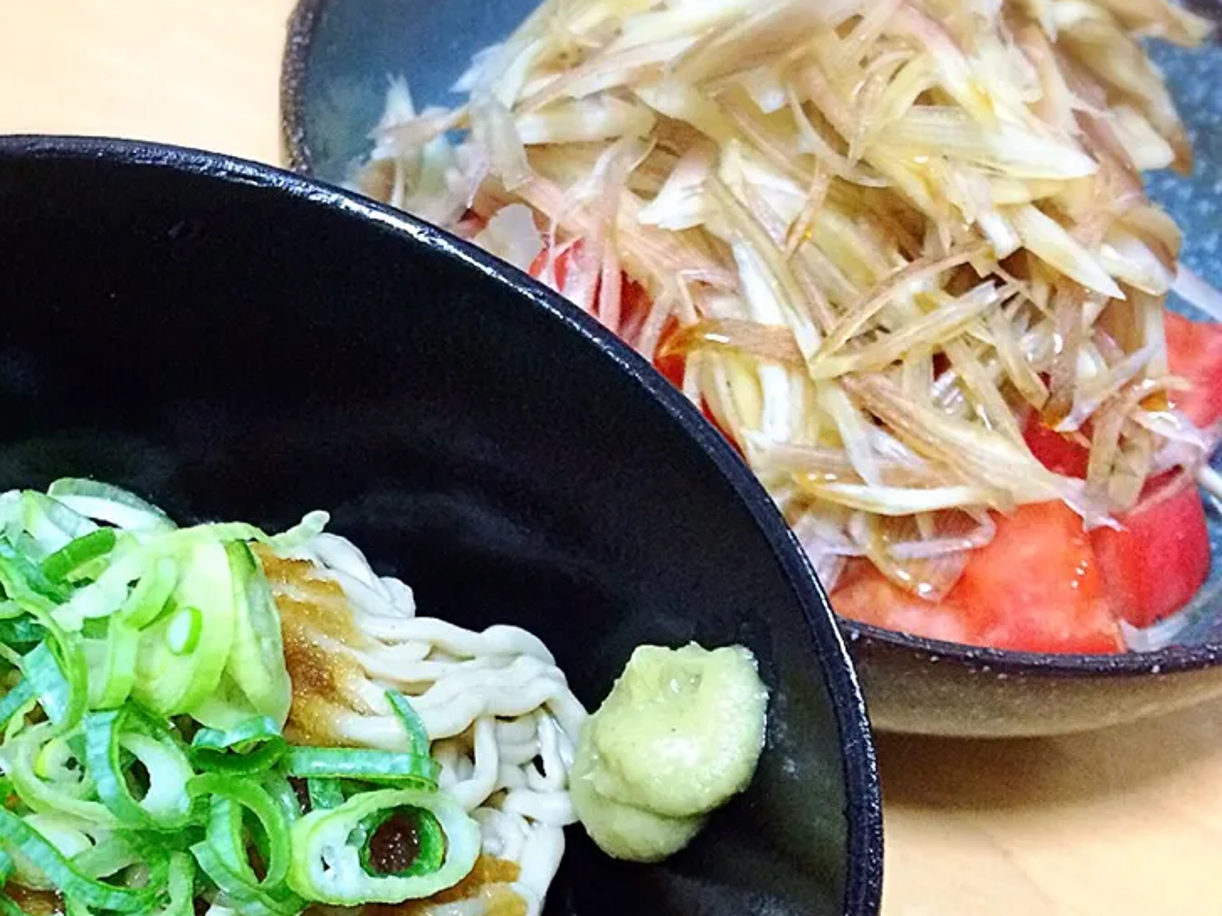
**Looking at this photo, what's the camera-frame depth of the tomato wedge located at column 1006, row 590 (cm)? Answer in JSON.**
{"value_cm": 36}

